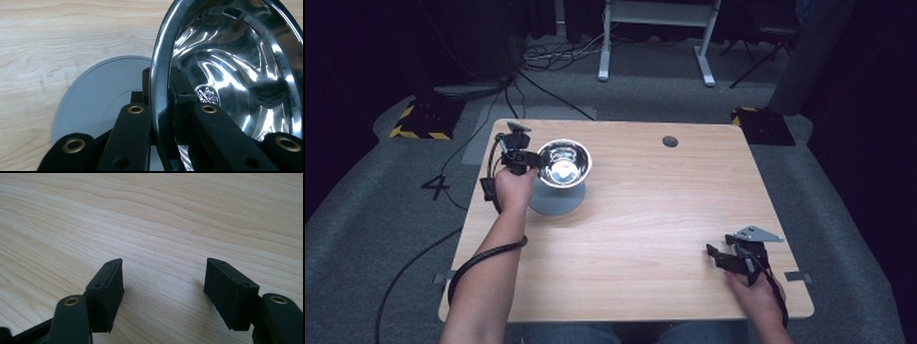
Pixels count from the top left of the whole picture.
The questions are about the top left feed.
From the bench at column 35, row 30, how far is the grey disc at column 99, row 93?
About 0.084 meters
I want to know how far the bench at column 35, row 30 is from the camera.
About 0.168 meters
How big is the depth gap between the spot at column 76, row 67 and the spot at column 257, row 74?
About 0.037 meters
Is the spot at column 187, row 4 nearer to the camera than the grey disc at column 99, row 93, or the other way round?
The spot at column 187, row 4
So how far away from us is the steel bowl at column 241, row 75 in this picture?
About 0.139 meters
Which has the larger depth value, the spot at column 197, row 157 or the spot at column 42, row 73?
The spot at column 42, row 73
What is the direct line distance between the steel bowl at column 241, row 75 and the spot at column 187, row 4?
About 0.079 meters
